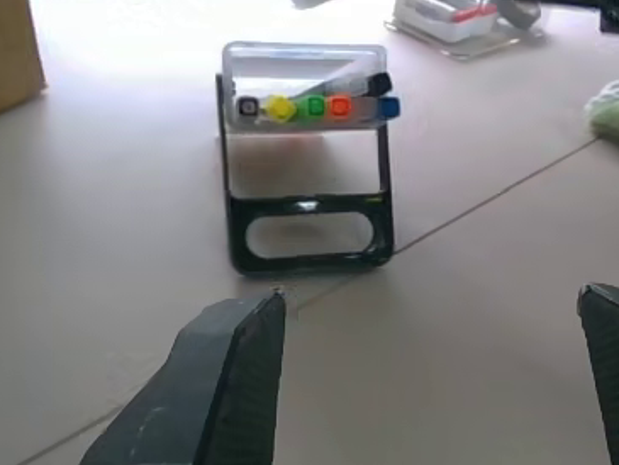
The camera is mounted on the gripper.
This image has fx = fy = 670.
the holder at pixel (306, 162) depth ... 16 in
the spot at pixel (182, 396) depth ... 3 in
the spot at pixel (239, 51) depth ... 13 in
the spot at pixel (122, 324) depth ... 11 in
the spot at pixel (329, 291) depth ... 12 in
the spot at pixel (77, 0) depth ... 24 in
